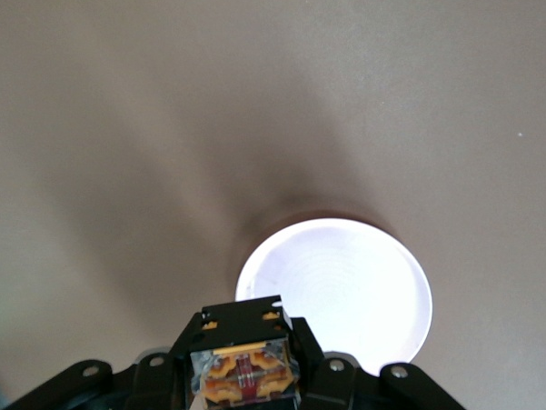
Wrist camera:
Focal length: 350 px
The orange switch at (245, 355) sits 118 mm from the camera.
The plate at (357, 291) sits 333 mm from the camera.
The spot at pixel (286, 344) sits 121 mm from the camera.
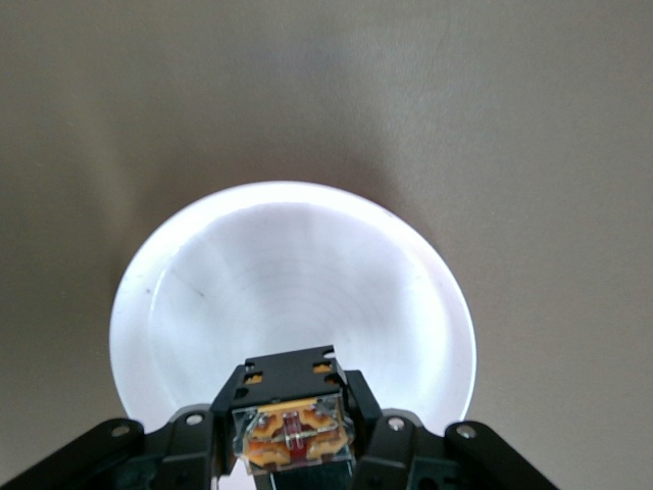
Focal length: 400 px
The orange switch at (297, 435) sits 117 mm from the camera.
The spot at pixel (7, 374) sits 228 mm from the camera.
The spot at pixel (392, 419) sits 118 mm from the camera.
